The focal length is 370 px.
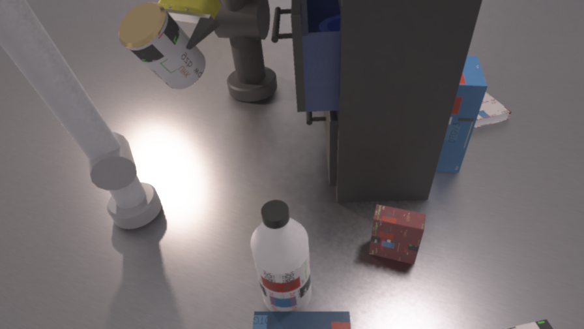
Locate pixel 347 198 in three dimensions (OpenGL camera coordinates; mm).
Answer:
(94, -58, -622)

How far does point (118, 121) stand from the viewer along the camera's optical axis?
85.4 centimetres

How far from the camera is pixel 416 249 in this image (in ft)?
1.674

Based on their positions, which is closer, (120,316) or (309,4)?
(120,316)

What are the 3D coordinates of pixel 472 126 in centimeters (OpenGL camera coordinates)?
(29.0, 6.0, -59.3)

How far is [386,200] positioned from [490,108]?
1.099 ft

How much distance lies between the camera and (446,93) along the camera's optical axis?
0.482 metres

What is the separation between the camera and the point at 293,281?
43.6 centimetres

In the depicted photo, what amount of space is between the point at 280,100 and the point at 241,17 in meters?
0.206

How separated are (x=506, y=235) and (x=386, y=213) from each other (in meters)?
0.210

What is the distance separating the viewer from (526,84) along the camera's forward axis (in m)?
0.855

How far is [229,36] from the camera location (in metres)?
0.799

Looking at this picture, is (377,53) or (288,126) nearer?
(377,53)

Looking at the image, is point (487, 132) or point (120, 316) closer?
point (120, 316)

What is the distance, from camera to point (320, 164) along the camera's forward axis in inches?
27.71

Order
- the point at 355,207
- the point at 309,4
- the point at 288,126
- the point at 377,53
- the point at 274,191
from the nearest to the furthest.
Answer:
1. the point at 377,53
2. the point at 355,207
3. the point at 274,191
4. the point at 309,4
5. the point at 288,126

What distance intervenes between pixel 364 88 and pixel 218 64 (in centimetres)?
65.1

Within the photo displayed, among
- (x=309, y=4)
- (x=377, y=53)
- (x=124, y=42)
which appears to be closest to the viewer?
(x=377, y=53)

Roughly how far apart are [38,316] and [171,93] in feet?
1.876

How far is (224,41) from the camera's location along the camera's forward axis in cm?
113.8

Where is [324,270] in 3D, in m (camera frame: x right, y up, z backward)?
(0.047, -0.154, -0.537)

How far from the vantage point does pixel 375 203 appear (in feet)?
2.047

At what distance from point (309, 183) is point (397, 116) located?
22.1 cm
